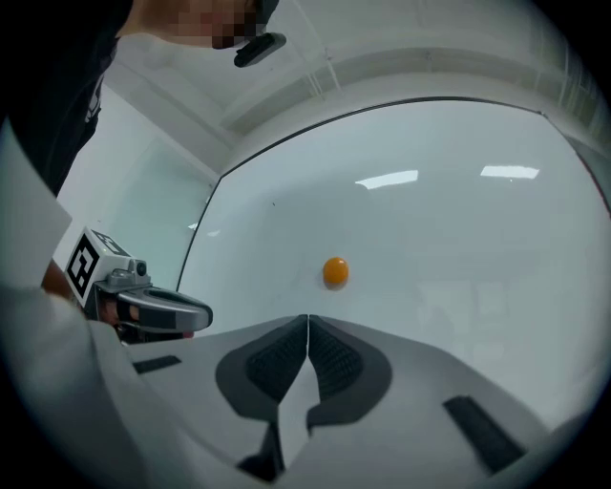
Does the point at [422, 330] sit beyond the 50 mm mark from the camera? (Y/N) Y
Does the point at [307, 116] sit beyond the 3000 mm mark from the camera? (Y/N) N
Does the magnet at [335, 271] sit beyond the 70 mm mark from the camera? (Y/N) Y
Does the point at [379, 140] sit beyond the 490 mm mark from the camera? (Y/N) N
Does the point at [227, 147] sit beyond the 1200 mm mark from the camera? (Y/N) Y
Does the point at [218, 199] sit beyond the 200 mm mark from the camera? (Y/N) Y
